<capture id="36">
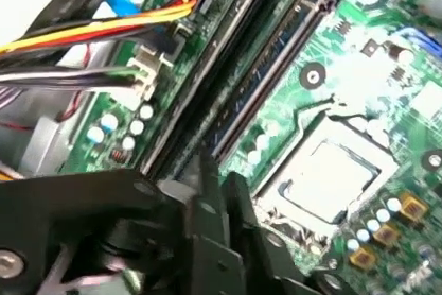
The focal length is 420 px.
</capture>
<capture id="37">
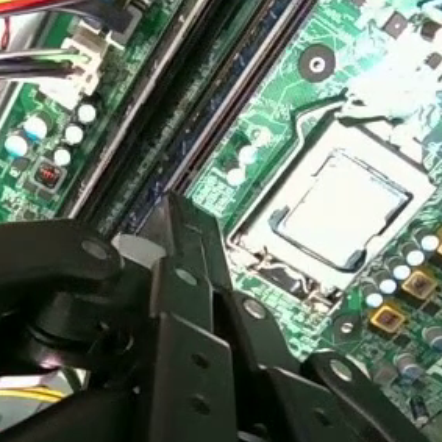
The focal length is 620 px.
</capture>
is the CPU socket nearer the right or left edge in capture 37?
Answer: Right
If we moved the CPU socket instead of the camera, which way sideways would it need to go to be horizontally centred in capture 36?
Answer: Left
